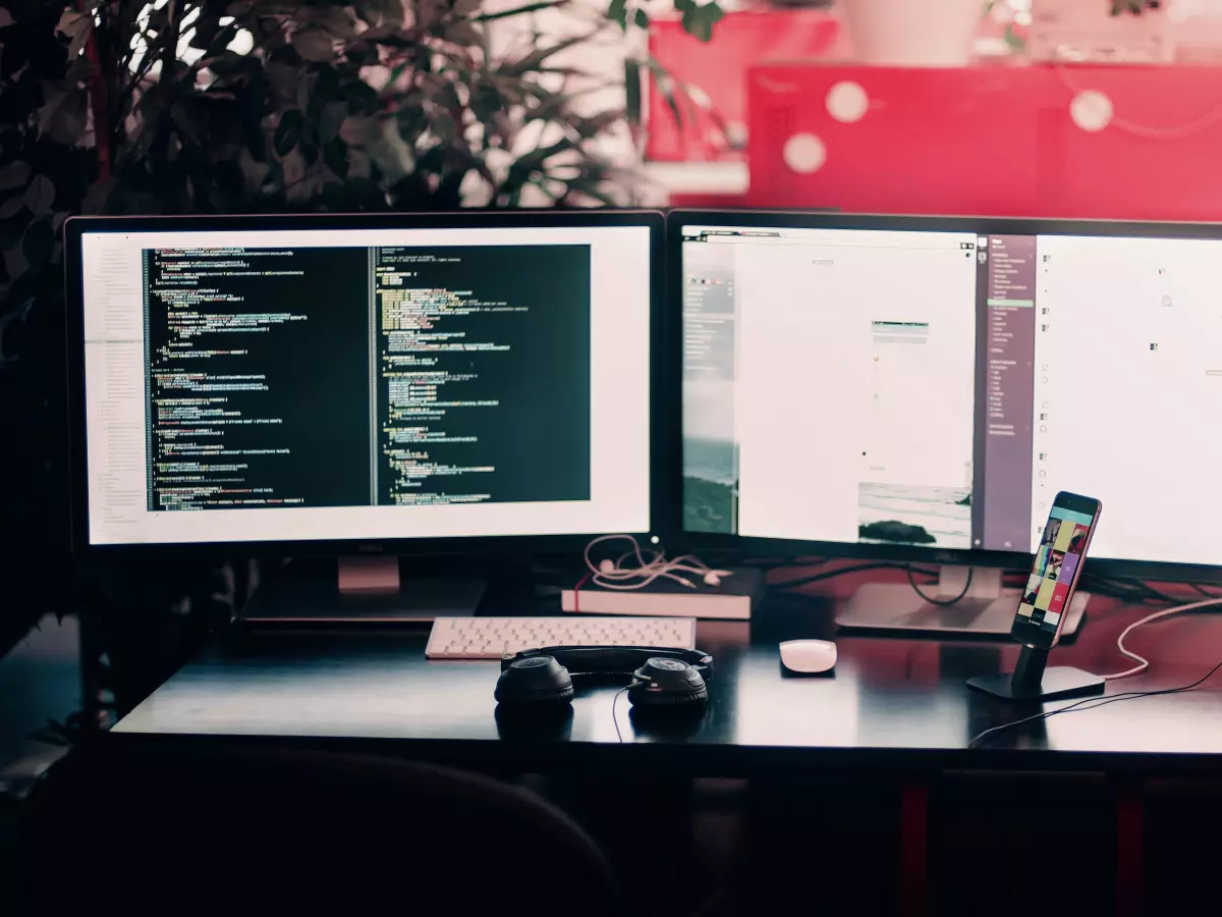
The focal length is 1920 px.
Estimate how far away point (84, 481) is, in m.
2.008
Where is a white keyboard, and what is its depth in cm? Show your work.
Pixel: (551, 635)
Edge pixels: (429, 637), (692, 630)
Size in pixels = √((692 - 429)² + (637 - 630)²) = 263 px
Real size ≈ 26.9 cm
Depth = focal length × real size / size in pixels = 1920 × 26.9 / 263 = 196.4 cm
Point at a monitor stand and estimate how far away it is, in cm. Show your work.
Pixel: (946, 618)
Edge pixels: (838, 609), (1086, 604)
Size in pixels = √((1086 - 838)² + (609 - 604)²) = 248 px
Real size ≈ 26.4 cm
Depth = focal length × real size / size in pixels = 1920 × 26.4 / 248 = 204.4 cm
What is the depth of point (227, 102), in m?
2.170
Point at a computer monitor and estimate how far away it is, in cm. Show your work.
Pixel: (363, 378)
Edge pixels: (74, 392), (656, 368)
Size in pixels = √((656 - 74)² + (392 - 368)²) = 582 px
Real size ≈ 61.6 cm
Depth = focal length × real size / size in pixels = 1920 × 61.6 / 582 = 203.2 cm
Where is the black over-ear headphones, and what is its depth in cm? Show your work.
Pixel: (627, 661)
Edge pixels: (497, 681), (710, 673)
Size in pixels = √((710 - 497)² + (681 - 673)²) = 213 px
Real size ≈ 19.9 cm
Depth = focal length × real size / size in pixels = 1920 × 19.9 / 213 = 179.4 cm
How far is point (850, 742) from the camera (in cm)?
172.2
